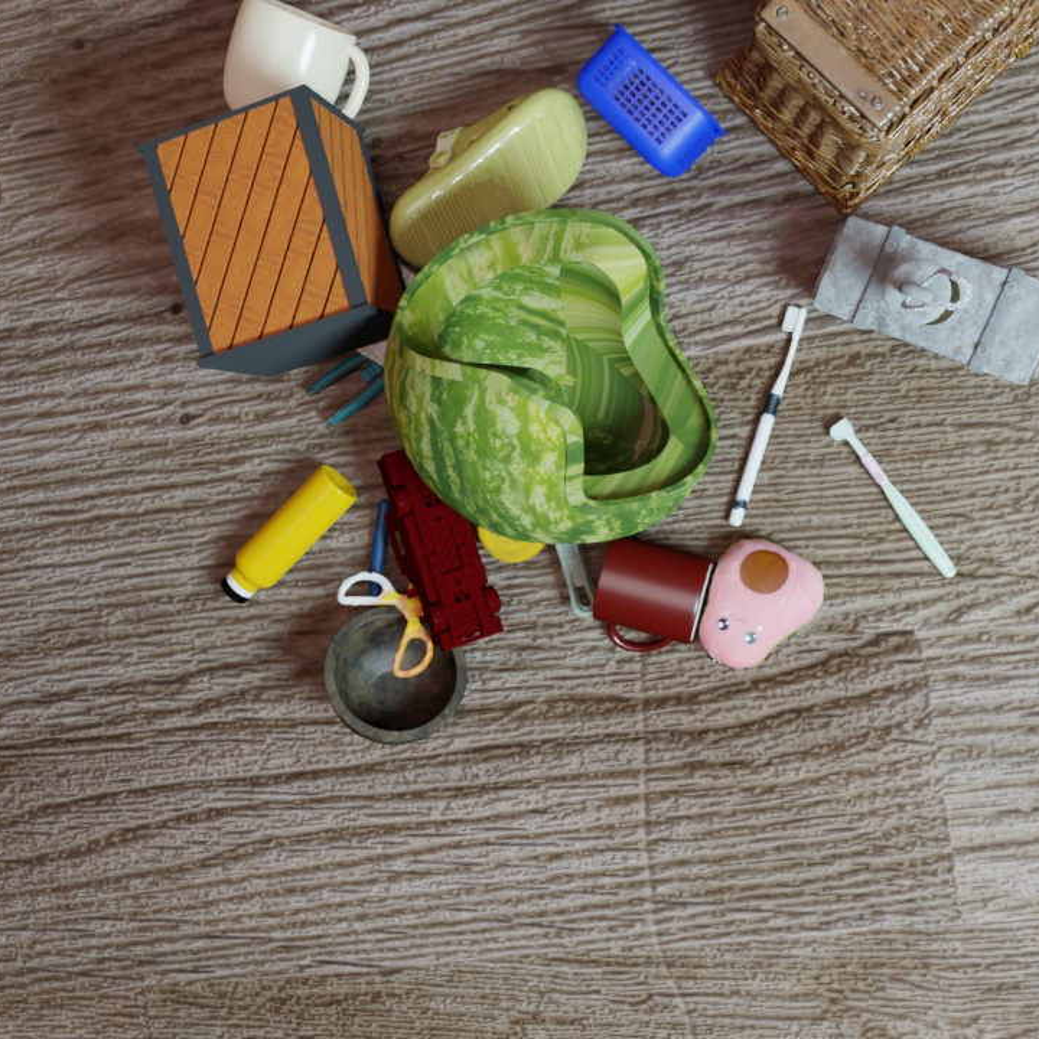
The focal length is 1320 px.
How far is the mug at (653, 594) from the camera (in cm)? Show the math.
Edge pixels: (662, 544), (633, 651)
Physical size across the view ≈ 9.1 cm
Size in the image = sqrt((662 - 633)^2 + (651 - 544)^2) = 111 px
Depth = focal length * physical size / size in the image = 1320 * 9.1 / 111 = 108.2 cm
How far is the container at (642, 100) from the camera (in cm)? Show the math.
Edge pixels: (595, 52), (699, 157)
Physical size across the view ≈ 11.7 cm
Size in the image = sqrt((699 - 595)^2 + (157 - 52)^2) = 148 px
Depth = focal length * physical size / size in the image = 1320 * 11.7 / 148 = 104.4 cm
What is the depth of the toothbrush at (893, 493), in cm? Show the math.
Edge pixels: (835, 422), (956, 574)
Physical size across the view ≈ 15.7 cm
Size in the image = sqrt((956 - 835)^2 + (574 - 422)^2) = 194 px
Depth = focal length * physical size / size in the image = 1320 * 15.7 / 194 = 106.8 cm
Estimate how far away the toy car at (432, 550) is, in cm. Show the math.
Edge pixels: (401, 451), (469, 644)
Physical size across the view ≈ 17.3 cm
Size in the image = sqrt((469 - 401)^2 + (644 - 451)^2) = 205 px
Depth = focal length * physical size / size in the image = 1320 * 17.3 / 205 = 111.4 cm
